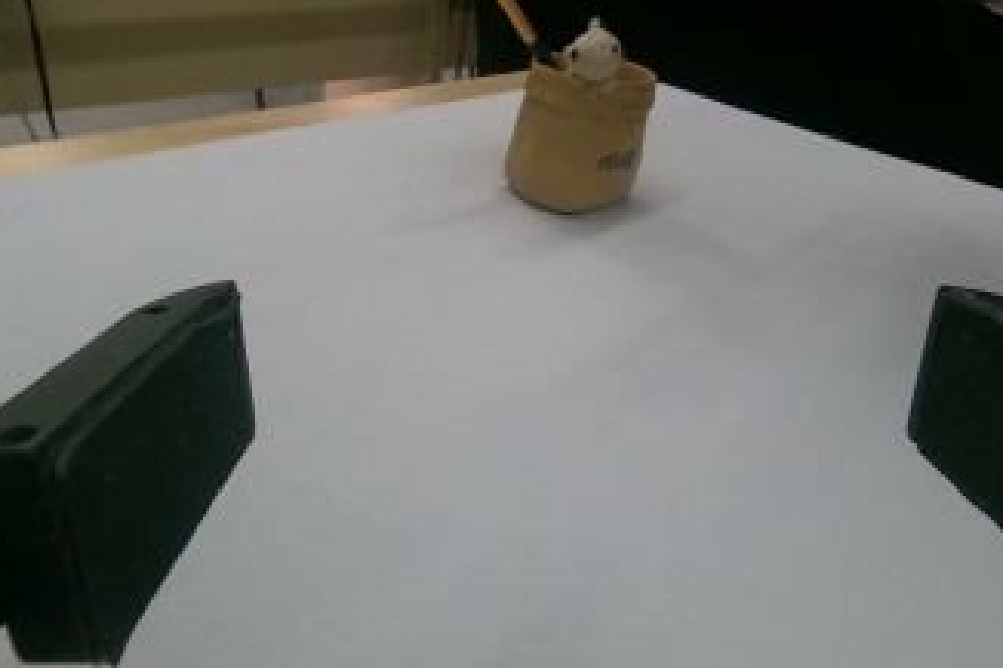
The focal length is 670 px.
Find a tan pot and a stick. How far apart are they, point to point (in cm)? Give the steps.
Tan pot: at (576, 152), depth ~ 37.3 cm
Stick: at (518, 16), depth ~ 36.3 cm
Difference in the image plane ~ 7.9 cm
Depth difference = 37.3 - 36.3 = 1.0 cm
Distance = sqrt(difference in the image plane**2 + depth difference**2) = sqrt(7.9**2 + 1.0**2) = 8.0 cm
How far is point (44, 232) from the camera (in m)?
0.304
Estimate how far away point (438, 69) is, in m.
2.004
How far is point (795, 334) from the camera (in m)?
0.315
